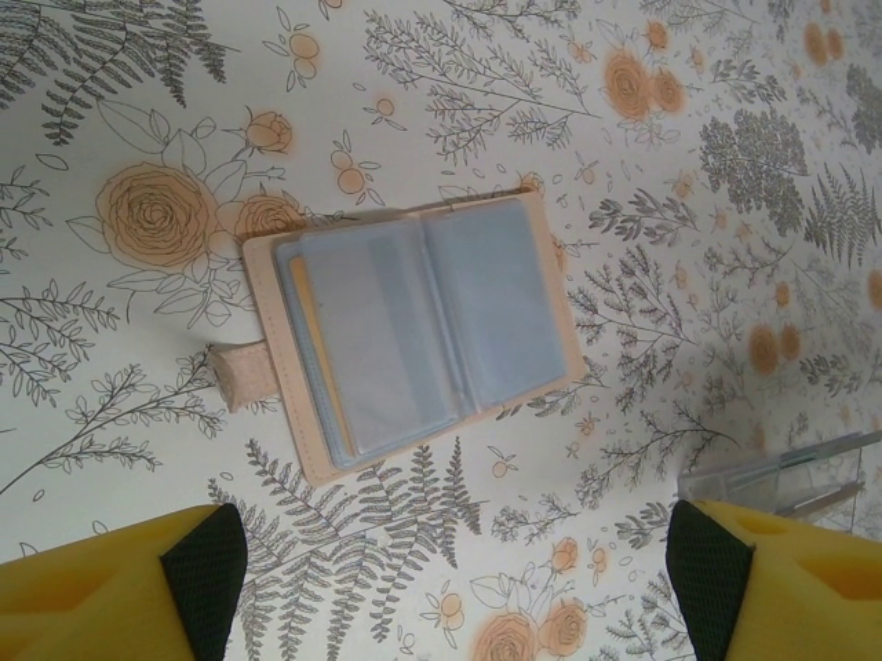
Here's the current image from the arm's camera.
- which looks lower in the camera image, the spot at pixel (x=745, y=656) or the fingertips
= the spot at pixel (x=745, y=656)
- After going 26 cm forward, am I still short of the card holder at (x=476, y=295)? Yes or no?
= no
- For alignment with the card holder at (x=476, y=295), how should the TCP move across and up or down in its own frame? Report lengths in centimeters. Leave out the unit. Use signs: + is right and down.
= +1.2, +2.6
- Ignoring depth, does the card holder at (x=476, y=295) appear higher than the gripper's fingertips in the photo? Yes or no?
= yes
